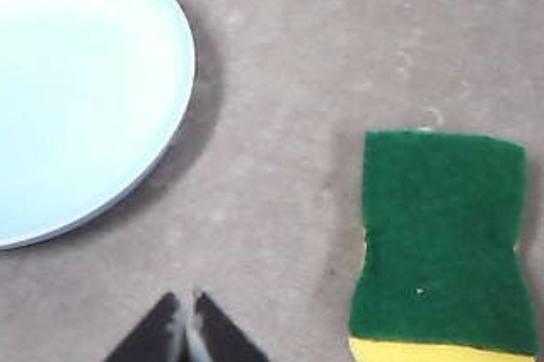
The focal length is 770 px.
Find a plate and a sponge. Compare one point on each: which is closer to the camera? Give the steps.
Plate: at (16, 98), depth ≈ 43.2 cm
Sponge: at (442, 255), depth ≈ 31.0 cm
Compare the depths: 31.0 < 43.2
Closer: sponge
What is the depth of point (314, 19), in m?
0.435
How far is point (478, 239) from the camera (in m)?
0.315
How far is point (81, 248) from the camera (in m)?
0.379
